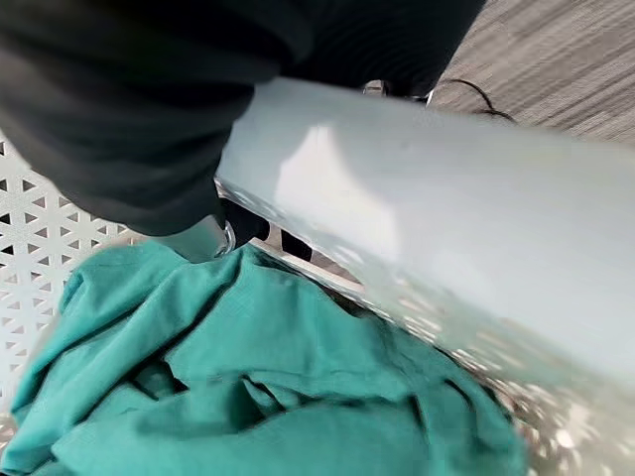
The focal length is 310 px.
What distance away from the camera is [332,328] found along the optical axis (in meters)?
0.122

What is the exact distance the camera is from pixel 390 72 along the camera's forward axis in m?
0.072

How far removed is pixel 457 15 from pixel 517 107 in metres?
0.719

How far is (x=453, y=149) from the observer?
55 mm

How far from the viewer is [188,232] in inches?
3.97

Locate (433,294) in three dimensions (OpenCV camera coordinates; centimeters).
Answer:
(2.8, 0.9, 6.6)

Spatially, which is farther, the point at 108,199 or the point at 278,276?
the point at 278,276

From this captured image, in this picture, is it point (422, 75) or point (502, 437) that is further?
point (502, 437)

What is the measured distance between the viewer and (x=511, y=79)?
0.632 metres

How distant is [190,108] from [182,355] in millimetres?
104

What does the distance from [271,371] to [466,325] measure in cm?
8.0

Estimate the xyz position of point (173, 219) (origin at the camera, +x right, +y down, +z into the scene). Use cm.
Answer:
(-3.7, -0.9, 9.1)

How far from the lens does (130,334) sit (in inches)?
5.00

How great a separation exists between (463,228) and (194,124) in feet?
0.183

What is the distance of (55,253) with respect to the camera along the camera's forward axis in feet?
0.633

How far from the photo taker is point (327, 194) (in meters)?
0.068

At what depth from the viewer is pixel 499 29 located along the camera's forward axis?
667 mm

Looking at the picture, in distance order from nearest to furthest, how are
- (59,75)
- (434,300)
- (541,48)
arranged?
(59,75) → (434,300) → (541,48)

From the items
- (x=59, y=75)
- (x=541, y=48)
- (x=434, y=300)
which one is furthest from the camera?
(x=541, y=48)

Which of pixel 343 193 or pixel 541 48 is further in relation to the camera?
pixel 541 48

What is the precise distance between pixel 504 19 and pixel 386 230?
2.922 ft

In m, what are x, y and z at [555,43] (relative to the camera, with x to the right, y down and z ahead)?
(0.504, -0.415, 0.612)

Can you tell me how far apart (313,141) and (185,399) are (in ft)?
0.378
